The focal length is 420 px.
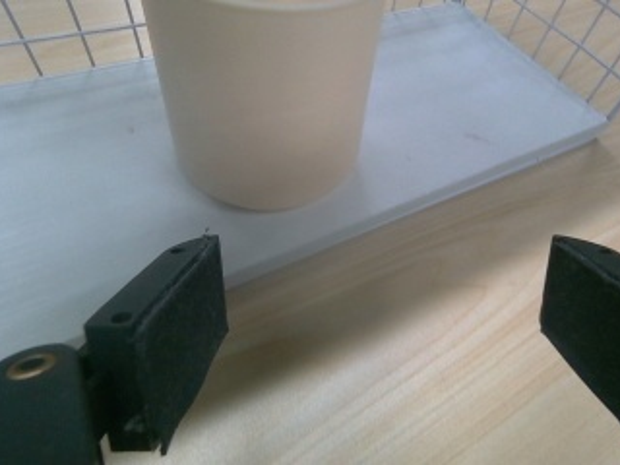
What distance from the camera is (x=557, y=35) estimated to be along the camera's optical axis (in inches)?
12.93

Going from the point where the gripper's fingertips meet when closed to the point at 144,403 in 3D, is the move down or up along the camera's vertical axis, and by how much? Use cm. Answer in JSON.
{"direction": "down", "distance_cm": 2.0}

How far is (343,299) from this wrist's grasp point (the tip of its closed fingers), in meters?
0.073

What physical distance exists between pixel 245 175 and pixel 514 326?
0.434ft

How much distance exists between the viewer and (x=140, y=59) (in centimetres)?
24.2

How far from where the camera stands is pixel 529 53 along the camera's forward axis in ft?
1.014

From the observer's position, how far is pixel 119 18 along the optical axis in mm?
288

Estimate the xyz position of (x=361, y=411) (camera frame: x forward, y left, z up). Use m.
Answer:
(0.156, -0.019, -0.067)

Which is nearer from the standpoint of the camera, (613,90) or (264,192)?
(264,192)

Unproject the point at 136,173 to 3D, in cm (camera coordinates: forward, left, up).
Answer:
(19.4, 7.7, 2.6)

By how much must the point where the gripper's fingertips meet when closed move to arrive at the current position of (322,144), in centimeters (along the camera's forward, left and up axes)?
(4.9, 1.3, 4.1)

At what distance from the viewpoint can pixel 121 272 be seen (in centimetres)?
16.6

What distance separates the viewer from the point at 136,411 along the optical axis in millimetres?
69

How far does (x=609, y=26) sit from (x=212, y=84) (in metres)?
0.390

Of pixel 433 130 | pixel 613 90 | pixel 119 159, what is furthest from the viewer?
pixel 613 90

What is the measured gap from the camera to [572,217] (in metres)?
0.218

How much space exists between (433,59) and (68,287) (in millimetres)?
239

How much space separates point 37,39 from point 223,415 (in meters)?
0.201

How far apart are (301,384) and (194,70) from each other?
0.116 m

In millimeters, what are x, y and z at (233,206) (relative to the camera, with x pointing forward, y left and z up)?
(187, 33, 11)

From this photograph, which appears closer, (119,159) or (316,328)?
(316,328)

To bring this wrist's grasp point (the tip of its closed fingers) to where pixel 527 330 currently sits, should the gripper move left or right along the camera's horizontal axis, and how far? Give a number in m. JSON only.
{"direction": "right", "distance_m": 0.078}

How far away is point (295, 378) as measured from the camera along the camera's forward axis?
161 millimetres

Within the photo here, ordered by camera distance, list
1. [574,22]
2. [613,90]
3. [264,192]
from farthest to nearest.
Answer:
[574,22]
[613,90]
[264,192]

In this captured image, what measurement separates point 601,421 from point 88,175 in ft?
0.780

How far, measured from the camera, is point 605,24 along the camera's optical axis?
1.151ft
